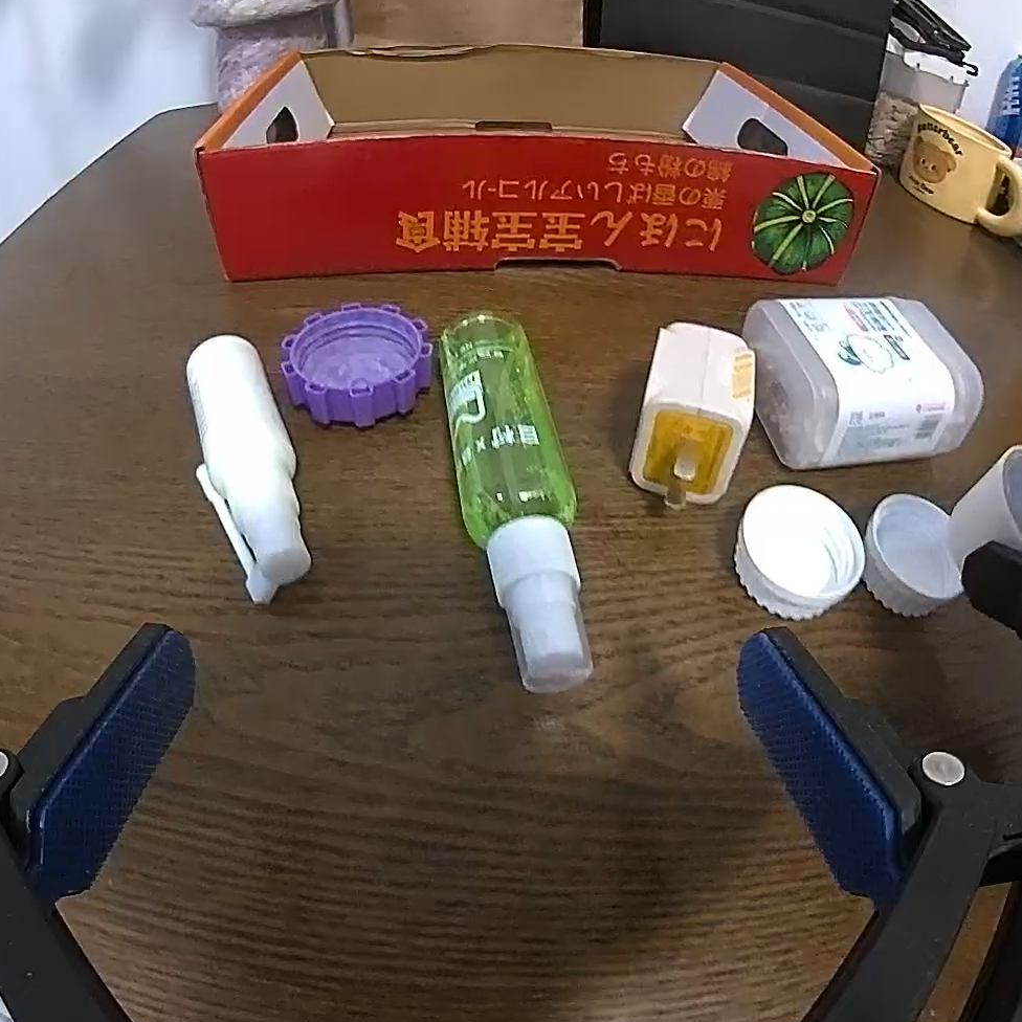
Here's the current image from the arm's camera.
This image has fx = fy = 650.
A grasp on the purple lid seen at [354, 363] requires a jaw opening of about 2 inches.
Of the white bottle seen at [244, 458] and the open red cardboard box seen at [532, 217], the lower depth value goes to the white bottle.
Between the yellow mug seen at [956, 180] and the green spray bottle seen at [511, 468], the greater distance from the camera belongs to the yellow mug.
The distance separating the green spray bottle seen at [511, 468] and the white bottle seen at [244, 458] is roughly 3 inches.
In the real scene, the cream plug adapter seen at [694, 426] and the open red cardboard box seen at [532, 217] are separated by 6 inches, point to point.
